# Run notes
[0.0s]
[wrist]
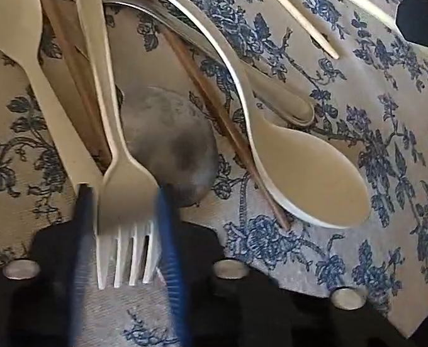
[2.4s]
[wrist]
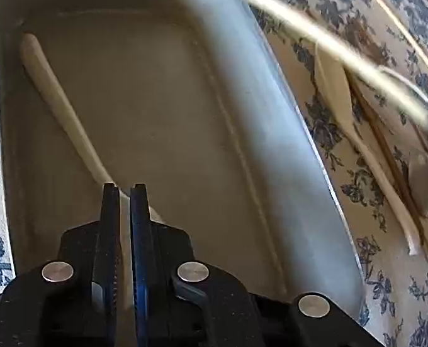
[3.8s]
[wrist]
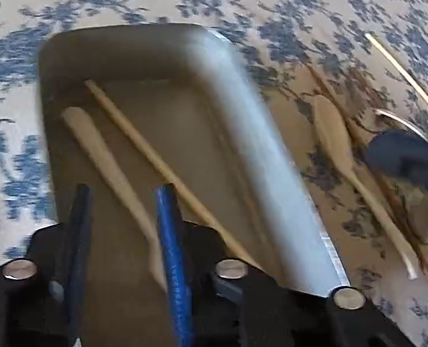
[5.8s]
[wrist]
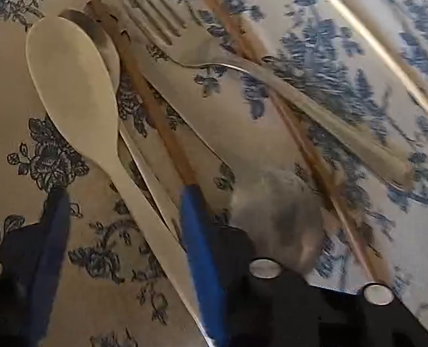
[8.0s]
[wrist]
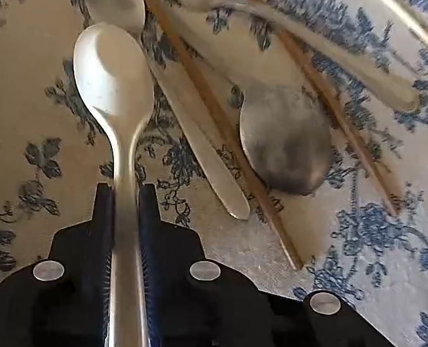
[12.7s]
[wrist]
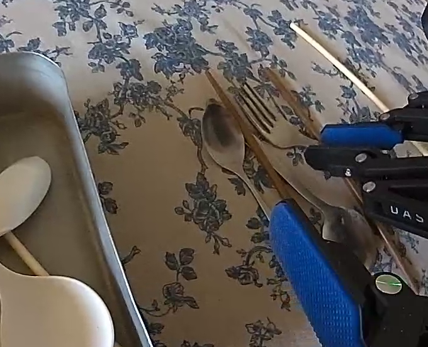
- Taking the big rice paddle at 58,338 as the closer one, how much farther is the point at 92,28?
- Around 140 millimetres
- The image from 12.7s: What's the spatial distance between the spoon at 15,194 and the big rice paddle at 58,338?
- Around 84 millimetres
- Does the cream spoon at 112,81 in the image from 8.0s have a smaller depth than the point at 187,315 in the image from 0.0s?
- Nope
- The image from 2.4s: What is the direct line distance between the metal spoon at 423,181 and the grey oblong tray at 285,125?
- Around 159 millimetres
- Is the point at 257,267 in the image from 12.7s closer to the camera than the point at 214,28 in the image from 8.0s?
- Nope
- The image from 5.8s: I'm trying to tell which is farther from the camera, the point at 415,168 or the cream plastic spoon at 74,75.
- The point at 415,168
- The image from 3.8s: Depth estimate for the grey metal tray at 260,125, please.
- Around 221 millimetres
